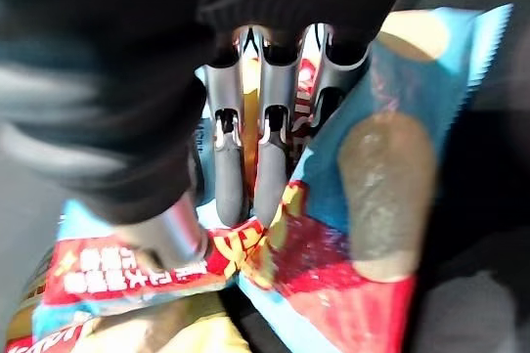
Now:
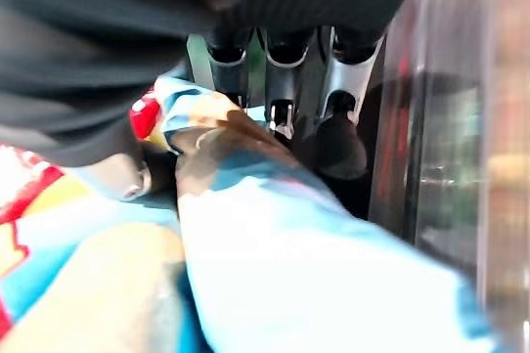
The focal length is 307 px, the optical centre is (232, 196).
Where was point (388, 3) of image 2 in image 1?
on the gripper
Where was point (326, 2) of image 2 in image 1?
on the gripper
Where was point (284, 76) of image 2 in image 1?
moved
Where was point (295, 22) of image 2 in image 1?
on the gripper
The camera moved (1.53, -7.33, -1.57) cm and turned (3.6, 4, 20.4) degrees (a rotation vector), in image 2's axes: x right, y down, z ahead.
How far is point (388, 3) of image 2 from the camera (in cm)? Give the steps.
Same point in image 1: it moves with the camera, so can't triangulate
Depth ≈ 7.3 cm
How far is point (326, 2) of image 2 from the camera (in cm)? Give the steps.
Same point in image 1: it moves with the camera, so can't triangulate
Depth ≈ 6.9 cm
